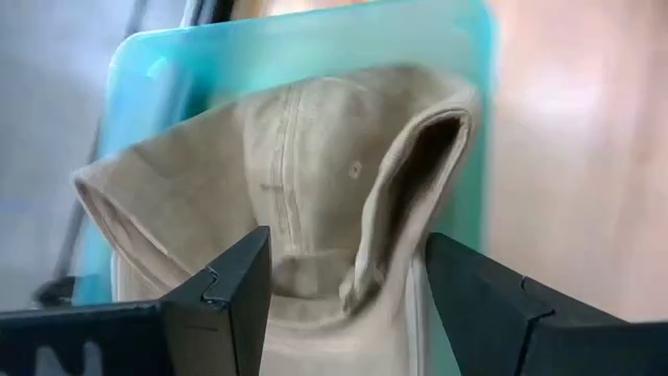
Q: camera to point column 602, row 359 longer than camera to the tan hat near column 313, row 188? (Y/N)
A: N
